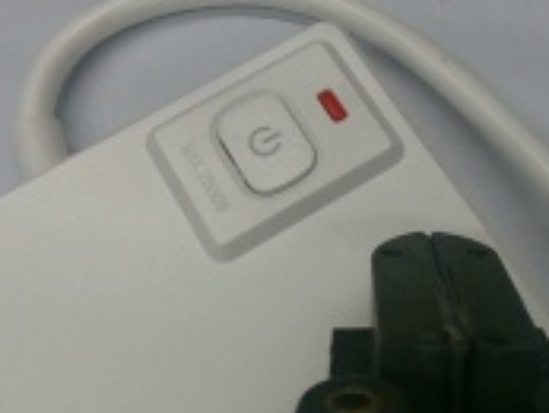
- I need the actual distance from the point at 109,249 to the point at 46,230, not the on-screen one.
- 1.2 cm.
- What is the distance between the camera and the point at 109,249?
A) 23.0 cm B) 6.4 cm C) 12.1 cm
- C
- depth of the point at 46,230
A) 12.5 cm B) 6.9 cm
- A
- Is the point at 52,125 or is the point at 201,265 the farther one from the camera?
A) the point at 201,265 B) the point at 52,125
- B
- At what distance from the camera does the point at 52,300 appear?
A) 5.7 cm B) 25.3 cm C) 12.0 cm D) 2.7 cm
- C
